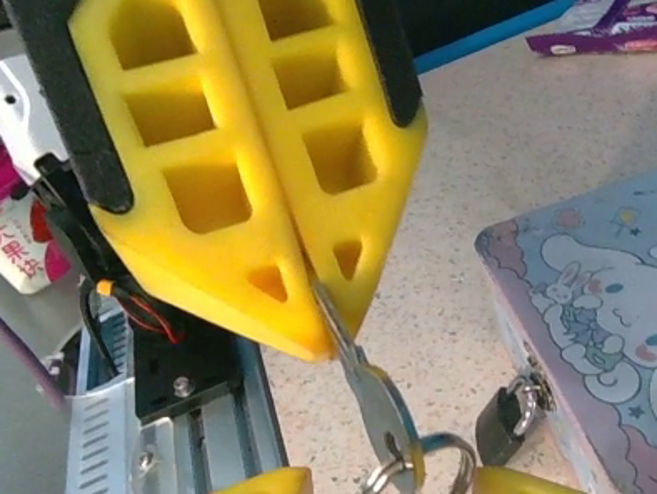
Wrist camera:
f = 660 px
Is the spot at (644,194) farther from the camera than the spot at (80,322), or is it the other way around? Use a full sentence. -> Between the spot at (80,322) and the spot at (644,194), the one that lies farther from the camera is the spot at (80,322).
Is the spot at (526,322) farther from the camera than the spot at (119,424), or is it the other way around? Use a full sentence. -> Between the spot at (119,424) and the spot at (526,322), the one that lies farther from the camera is the spot at (119,424).
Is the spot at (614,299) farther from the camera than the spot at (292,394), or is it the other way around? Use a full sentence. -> Between the spot at (292,394) and the spot at (614,299), the one that lies farther from the camera is the spot at (292,394).
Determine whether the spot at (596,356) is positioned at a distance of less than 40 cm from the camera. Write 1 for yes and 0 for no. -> 1
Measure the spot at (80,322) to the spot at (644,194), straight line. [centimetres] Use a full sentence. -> The distance of the spot at (80,322) from the spot at (644,194) is about 43.2 cm.
